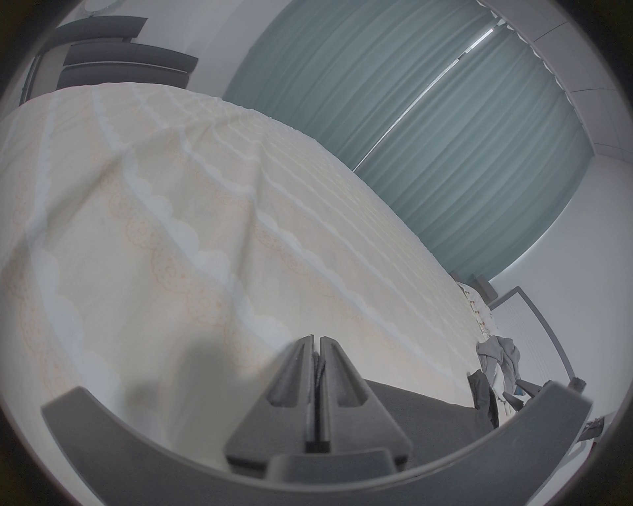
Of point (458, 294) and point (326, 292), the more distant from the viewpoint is point (458, 294).
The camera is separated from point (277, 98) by 122 centimeters.
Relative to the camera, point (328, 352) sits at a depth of 7 centimeters.
